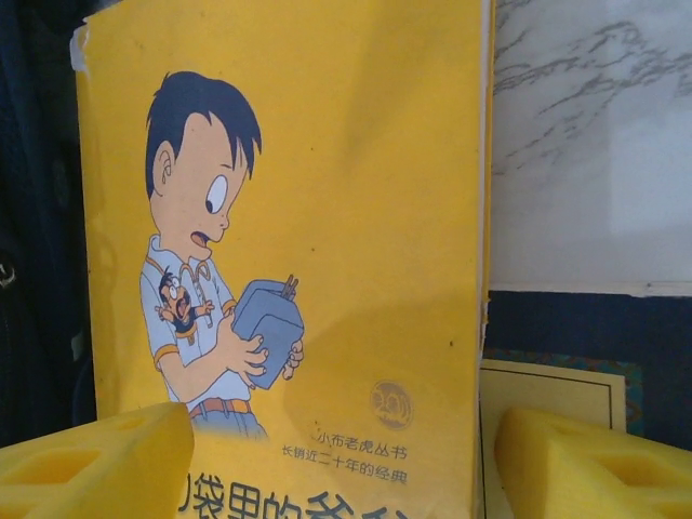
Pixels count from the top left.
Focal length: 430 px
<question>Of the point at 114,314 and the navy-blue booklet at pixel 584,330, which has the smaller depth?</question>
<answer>the navy-blue booklet at pixel 584,330</answer>
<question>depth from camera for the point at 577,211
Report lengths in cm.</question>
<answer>about 8.7 centimeters</answer>
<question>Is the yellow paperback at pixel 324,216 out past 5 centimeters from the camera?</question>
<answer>yes</answer>
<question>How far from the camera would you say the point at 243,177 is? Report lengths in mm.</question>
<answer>about 109 millimeters</answer>
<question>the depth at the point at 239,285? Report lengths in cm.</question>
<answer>about 11.3 centimeters</answer>
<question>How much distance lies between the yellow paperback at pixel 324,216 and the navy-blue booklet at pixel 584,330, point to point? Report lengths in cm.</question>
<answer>about 5.9 centimeters</answer>
